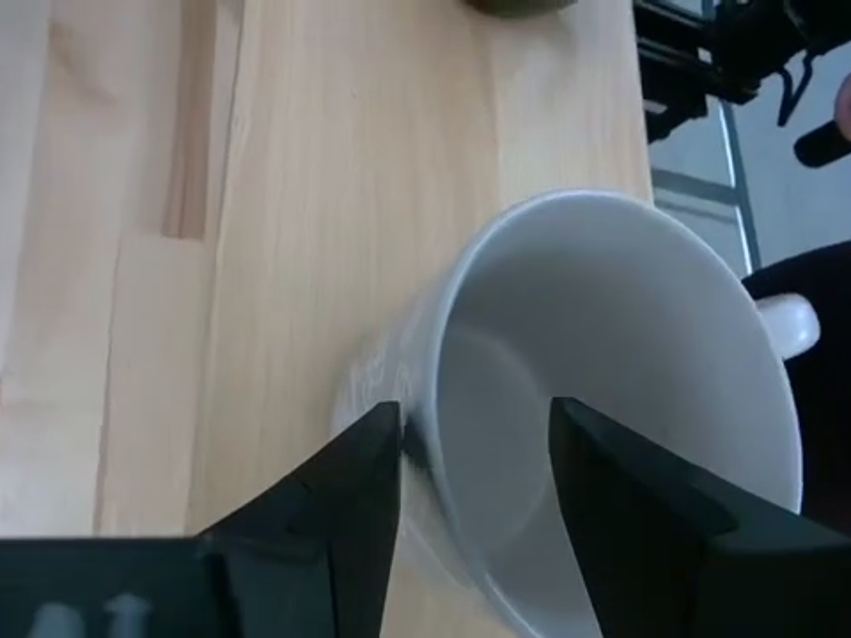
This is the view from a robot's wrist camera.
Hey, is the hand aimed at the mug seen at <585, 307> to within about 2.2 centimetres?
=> no
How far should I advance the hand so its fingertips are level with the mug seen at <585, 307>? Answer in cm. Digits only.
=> 5.8
